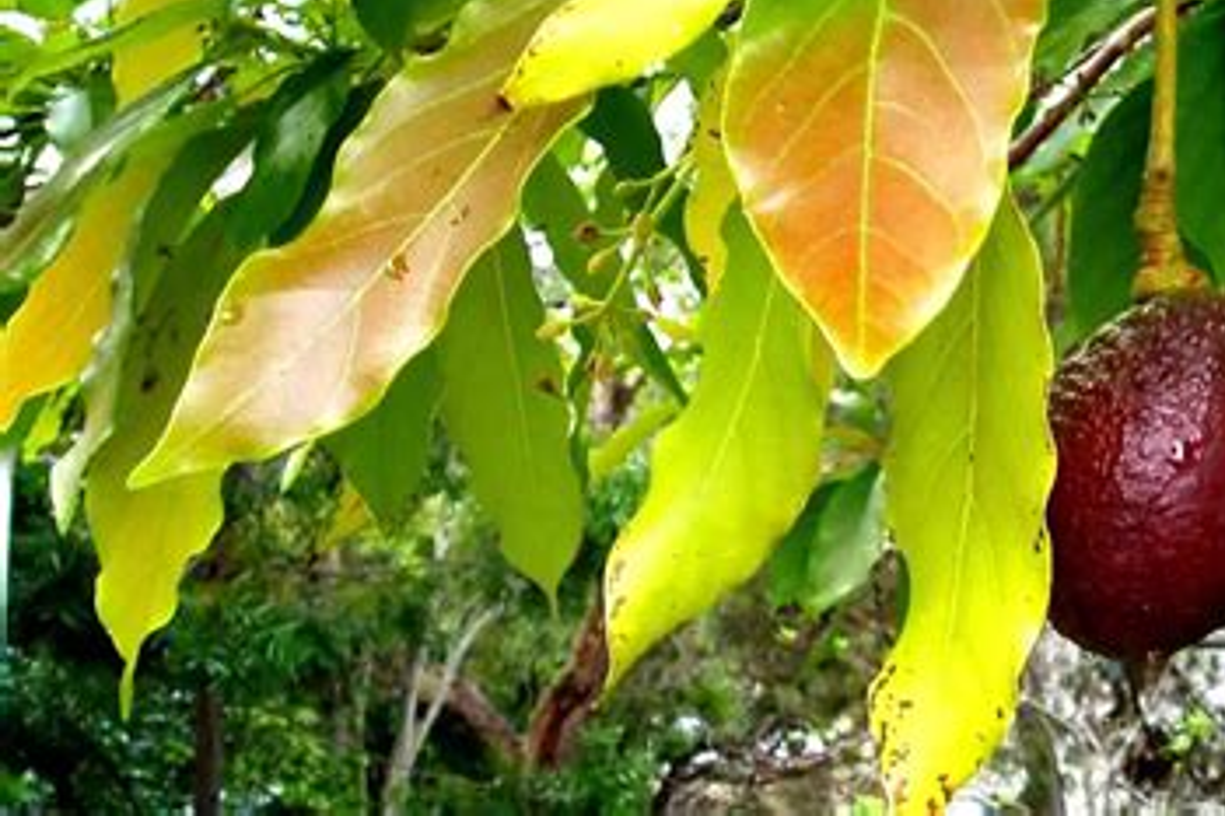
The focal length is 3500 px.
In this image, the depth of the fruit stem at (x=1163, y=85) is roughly 96.1 cm.
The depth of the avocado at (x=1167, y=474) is 90.2 cm.
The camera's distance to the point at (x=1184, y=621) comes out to 90.6 cm.
